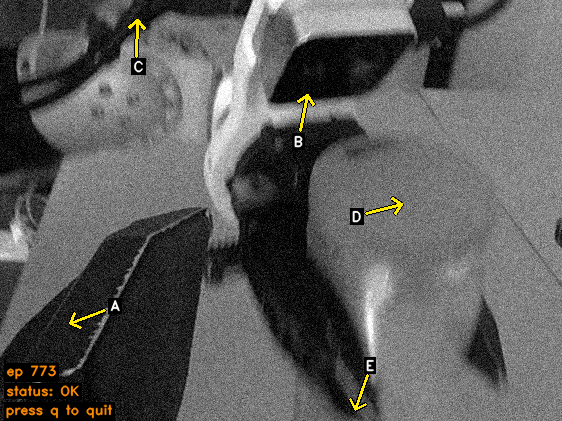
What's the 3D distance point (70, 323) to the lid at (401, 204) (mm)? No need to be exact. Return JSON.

{"answer_mm": 85}

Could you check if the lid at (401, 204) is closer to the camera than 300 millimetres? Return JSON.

{"answer": true}

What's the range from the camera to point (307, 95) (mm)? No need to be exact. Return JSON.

{"answer_mm": 181}

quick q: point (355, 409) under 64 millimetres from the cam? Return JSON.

{"answer": false}

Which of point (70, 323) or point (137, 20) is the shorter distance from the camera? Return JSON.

{"answer": "point (70, 323)"}

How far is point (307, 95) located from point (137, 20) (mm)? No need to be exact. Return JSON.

{"answer_mm": 69}

